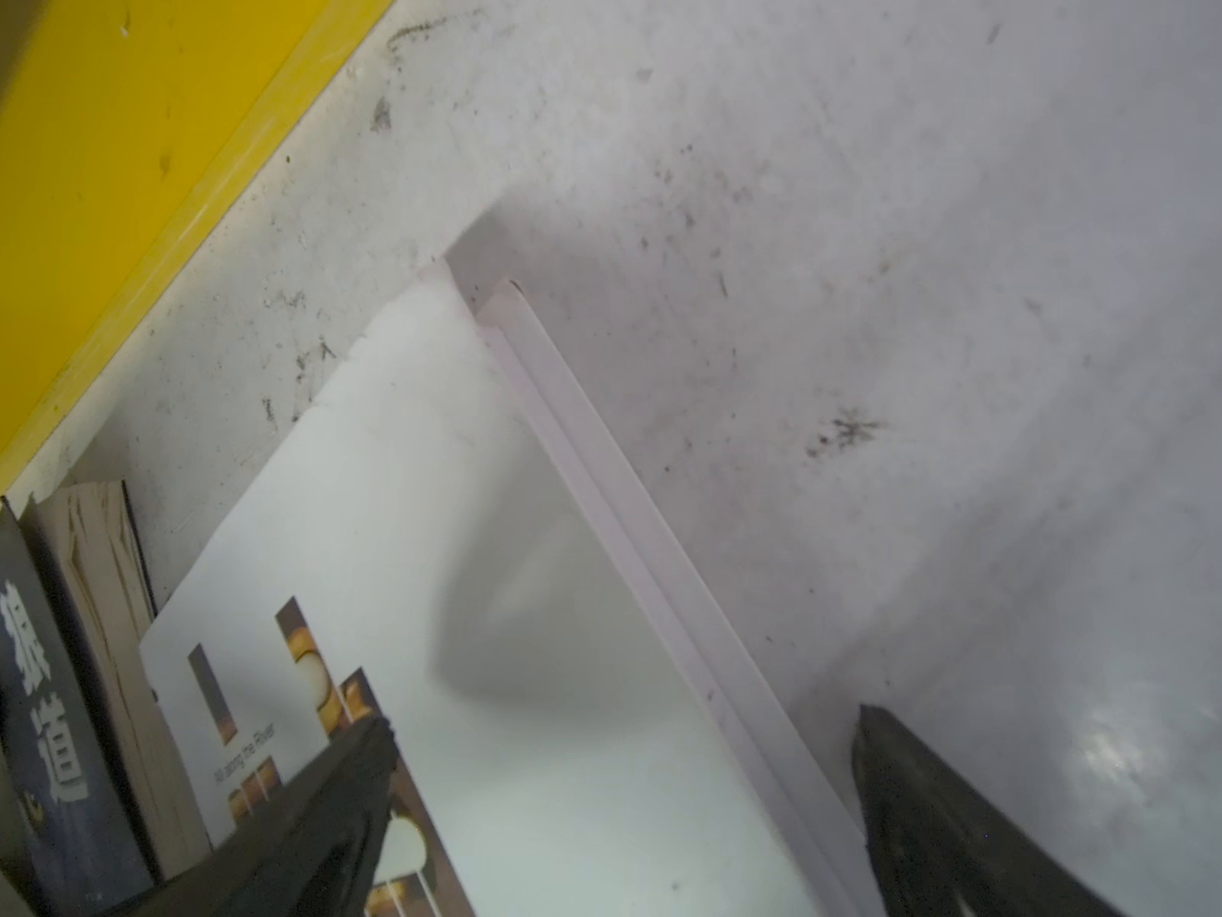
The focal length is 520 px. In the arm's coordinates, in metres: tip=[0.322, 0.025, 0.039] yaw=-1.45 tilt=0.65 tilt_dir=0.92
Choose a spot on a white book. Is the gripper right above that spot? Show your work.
White book: pixel (406, 578)
Going straight down, the gripper lands at: (609, 738)
Gap right in the image ~ -0.047 m
Gap up in the image ~ 0.023 m
Image right, in the arm's axes = (cos(yaw), sin(yaw)) = (cos(-1.45), sin(-1.45)) = (0.121, -0.993)
Image up, in the arm's axes = (-sin(yaw), cos(yaw)) = (0.993, 0.121)
Move = gap right * image right + gap up * image up = -0.047 * (0.121, -0.993) + 0.023 * (0.993, 0.121) = (0.017, 0.049) m
Target = tip + move = (0.322, 0.025) + (0.017, 0.049) = (0.339, 0.074) m
Length of the move = sqrt(0.017**2 + 0.049**2) = 0.052 m
Lined up (within 0.02 m)? 0.052 >= 0.02, so no
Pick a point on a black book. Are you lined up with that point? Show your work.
Black book: pixel (91, 867)
Going straight down, the gripper lands at: (609, 738)
Gap right in the image ~ -0.249 m
Gap up in the image ~ -0.120 m
Image right, in the arm's axes = (cos(yaw), sin(yaw)) = (cos(-1.45), sin(-1.45)) = (0.121, -0.993)
Image up, in the arm's axes = (-sin(yaw), cos(yaw)) = (0.993, 0.121)
Move = gap right * image right + gap up * image up = -0.249 * (0.121, -0.993) + (-0.120) * (0.993, 0.121) = (-0.149, 0.233) m
Target = tip + move = (0.322, 0.025) + (-0.149, 0.233) = (0.173, 0.258) m
Length of the move = sqrt((-0.149)**2 + 0.233**2) = 0.277 m
Lined up (within 0.02 m)? 0.277 >= 0.02, so no
